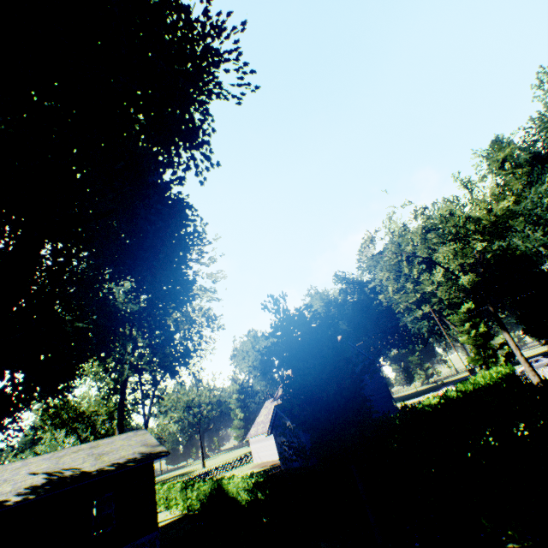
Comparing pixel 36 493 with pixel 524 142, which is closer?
pixel 36 493

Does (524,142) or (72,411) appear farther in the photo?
(524,142)

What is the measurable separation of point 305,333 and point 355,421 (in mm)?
3593

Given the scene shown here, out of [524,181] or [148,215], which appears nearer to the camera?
[148,215]

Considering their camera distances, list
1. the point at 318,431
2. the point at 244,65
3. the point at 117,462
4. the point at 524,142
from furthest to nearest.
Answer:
the point at 524,142 → the point at 117,462 → the point at 318,431 → the point at 244,65

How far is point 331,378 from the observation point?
32.5 feet

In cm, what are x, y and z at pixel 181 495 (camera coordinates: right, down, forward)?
(-832, 1983, 2455)

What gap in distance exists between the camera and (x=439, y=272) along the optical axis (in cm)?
2883

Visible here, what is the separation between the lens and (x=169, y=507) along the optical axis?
2672cm

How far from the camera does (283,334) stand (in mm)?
11789

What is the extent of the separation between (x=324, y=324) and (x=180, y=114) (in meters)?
8.84

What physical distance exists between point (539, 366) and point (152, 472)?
46.4 metres

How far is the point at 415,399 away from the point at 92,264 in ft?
209

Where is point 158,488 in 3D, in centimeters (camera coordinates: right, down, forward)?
(-1235, 2301, 2939)

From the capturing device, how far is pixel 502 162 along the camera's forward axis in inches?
1981

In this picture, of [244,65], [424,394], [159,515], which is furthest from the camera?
[424,394]

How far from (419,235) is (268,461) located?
34479mm

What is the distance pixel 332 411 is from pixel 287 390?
1.73 meters

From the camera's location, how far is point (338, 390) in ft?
29.9

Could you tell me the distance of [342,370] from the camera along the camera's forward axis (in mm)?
10133

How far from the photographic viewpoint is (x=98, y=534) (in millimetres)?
13719

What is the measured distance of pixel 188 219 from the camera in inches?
701

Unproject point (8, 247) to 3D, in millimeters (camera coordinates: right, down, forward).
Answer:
(-14024, -1423, 14453)
